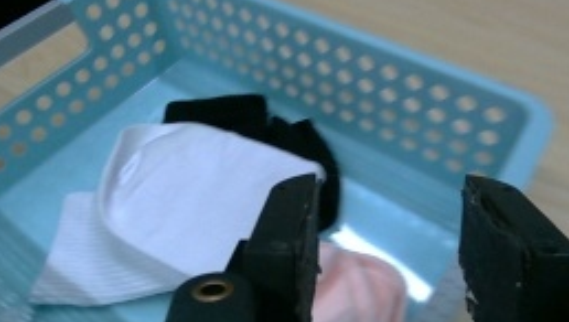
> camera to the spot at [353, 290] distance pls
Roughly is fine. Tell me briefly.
Its depth is about 23 centimeters.
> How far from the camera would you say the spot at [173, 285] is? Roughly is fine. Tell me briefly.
Somewhere near 25 centimeters.
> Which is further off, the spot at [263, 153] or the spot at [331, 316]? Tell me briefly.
The spot at [263, 153] sits farther back.
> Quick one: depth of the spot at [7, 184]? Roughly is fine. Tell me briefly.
I'd say 33 centimeters.
